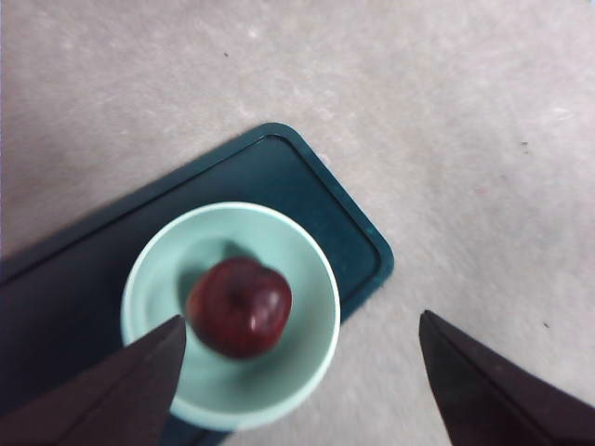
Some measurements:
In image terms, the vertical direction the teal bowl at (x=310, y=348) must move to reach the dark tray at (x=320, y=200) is up.
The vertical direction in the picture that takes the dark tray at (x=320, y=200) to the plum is down.
